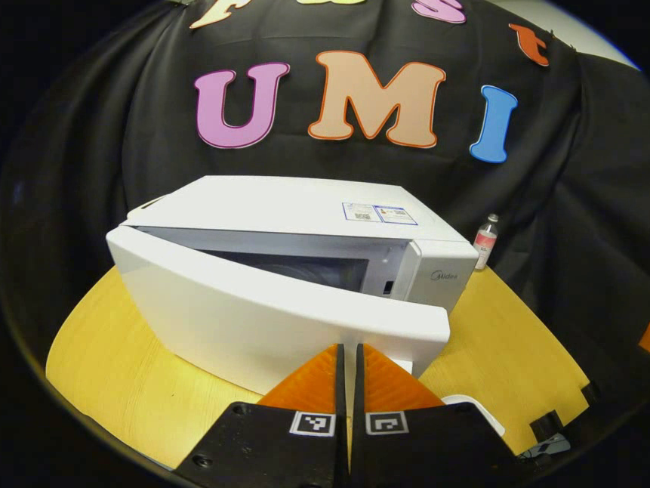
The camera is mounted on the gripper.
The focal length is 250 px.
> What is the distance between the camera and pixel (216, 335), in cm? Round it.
It's 18 centimeters away.
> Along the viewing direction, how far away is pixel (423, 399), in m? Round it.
I'd say 0.08 meters.
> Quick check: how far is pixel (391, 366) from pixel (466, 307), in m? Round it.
My estimate is 0.45 meters.
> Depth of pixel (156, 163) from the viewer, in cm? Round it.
Roughly 63 centimeters from the viewpoint.
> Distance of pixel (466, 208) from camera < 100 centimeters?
yes
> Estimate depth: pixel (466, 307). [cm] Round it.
45 centimeters or so.
